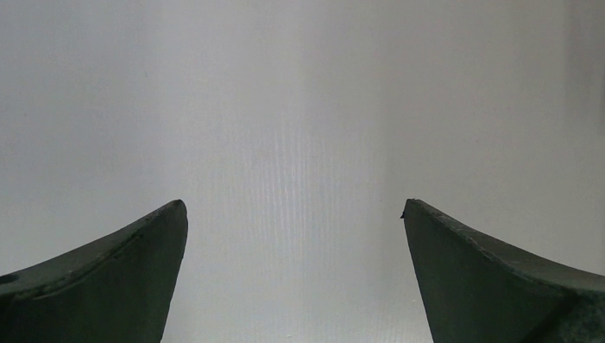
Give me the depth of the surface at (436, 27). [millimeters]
280 millimeters.
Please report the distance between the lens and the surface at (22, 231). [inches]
7.6 inches.
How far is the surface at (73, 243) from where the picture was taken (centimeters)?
20.4 centimeters.
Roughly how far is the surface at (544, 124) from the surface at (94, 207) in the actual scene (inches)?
14.8 inches.
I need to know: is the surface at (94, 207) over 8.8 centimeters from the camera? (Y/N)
Y.
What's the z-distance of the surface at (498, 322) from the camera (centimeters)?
8.1 centimeters.
